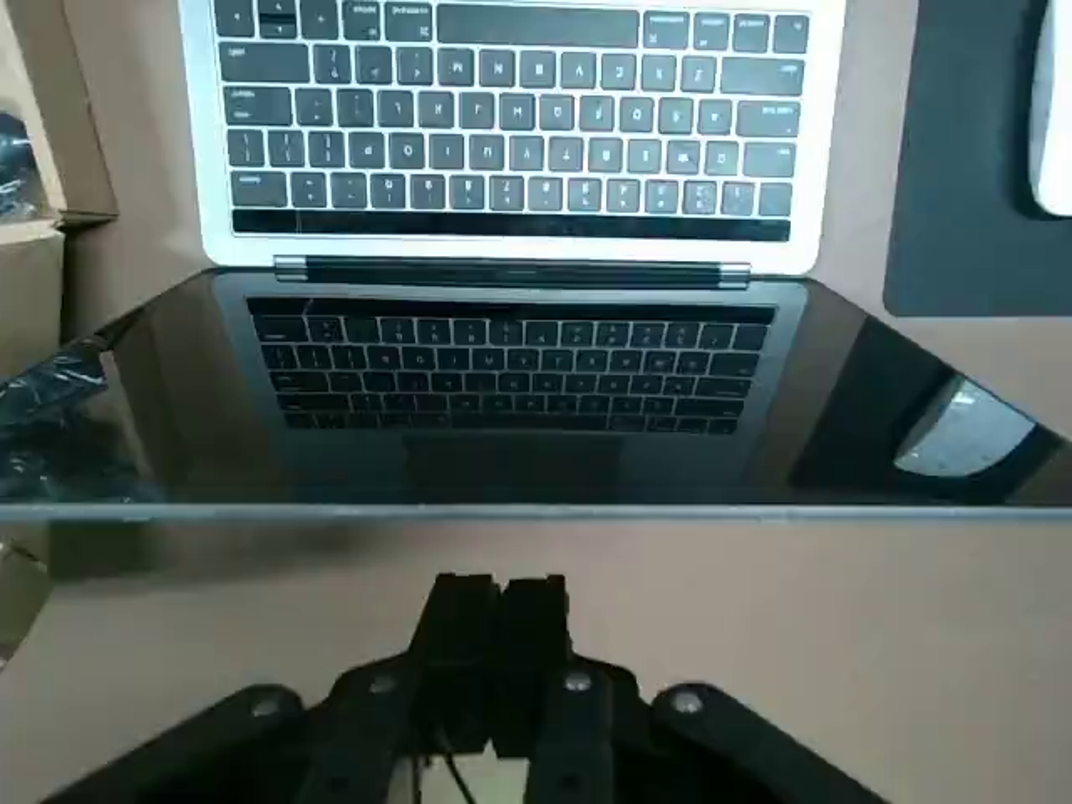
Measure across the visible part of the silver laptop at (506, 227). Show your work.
Real size: about 30.6 cm
Edge pixels: (201, 227), (819, 227)
Size in the image = 819 - 201 = 618 px
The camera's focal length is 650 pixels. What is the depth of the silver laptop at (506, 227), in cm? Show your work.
Distance = focal length * real size / size in the image = 650 * 30.6 / 618 = 32.2 cm
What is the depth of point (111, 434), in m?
0.163
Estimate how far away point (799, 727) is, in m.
0.405
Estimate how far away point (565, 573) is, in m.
0.372
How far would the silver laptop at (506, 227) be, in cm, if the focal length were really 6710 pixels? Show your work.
Distance = focal length * real size / size in the image = 6710 * 30.6 / 618 = 332.2 cm
